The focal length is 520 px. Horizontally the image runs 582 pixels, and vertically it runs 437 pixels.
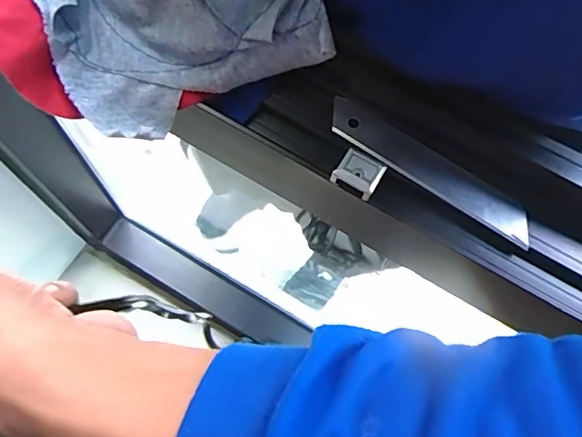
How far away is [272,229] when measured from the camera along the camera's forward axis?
50.56 inches

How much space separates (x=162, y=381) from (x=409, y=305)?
107.2 centimetres

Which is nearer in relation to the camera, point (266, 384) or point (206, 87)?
point (266, 384)

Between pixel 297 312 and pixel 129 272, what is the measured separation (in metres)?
0.40

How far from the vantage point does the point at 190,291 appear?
1034 mm

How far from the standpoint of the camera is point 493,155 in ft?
0.73

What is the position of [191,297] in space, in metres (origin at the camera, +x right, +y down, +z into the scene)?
(-0.197, 0.157, 1.031)

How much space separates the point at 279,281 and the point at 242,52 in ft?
3.38

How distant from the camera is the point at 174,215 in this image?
1.24m

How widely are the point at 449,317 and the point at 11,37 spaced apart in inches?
41.89

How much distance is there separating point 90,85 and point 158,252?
0.84m

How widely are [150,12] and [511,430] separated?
8.42 inches

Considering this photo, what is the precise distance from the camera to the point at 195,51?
0.742ft

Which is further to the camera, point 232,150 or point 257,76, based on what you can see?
point 232,150

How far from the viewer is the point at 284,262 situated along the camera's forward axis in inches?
49.23

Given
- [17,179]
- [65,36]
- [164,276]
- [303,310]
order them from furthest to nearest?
1. [303,310]
2. [164,276]
3. [17,179]
4. [65,36]

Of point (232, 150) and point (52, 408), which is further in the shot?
point (232, 150)

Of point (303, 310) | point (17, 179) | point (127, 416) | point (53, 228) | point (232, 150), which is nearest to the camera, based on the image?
point (127, 416)

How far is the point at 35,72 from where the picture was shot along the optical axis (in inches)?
9.03

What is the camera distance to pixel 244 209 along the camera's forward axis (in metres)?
1.30

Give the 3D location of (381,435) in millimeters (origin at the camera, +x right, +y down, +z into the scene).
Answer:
(23, 55, 131)

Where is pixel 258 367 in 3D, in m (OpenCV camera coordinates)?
(-0.010, 0.045, 0.158)

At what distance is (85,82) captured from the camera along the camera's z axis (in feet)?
0.78
